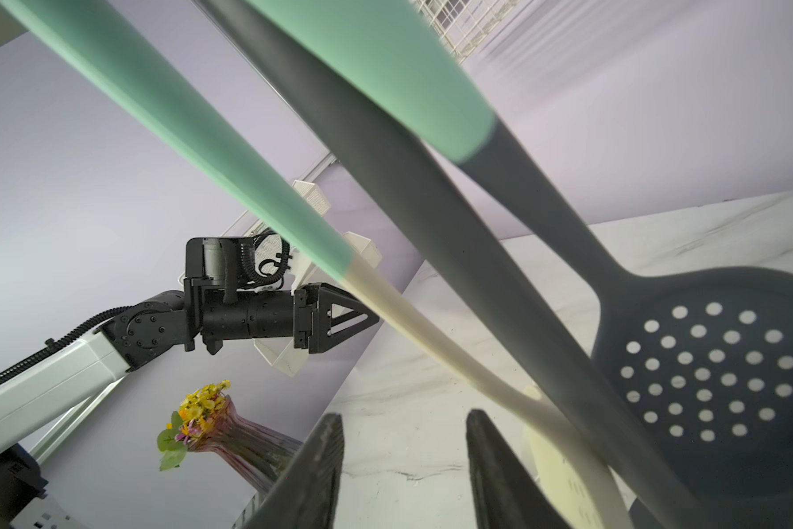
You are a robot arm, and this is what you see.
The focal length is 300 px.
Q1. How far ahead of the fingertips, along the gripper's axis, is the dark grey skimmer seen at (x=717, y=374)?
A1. Roughly 1.6 inches

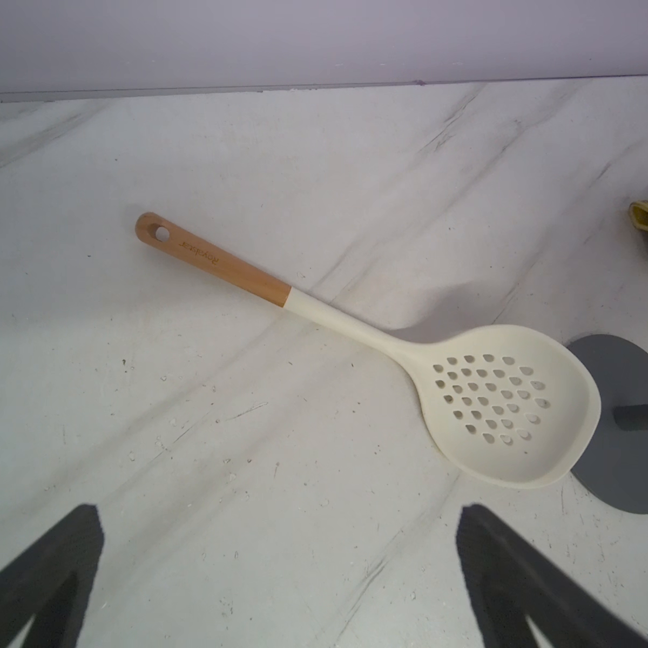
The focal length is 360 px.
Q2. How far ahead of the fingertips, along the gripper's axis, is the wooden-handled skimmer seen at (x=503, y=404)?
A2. Roughly 6.2 inches

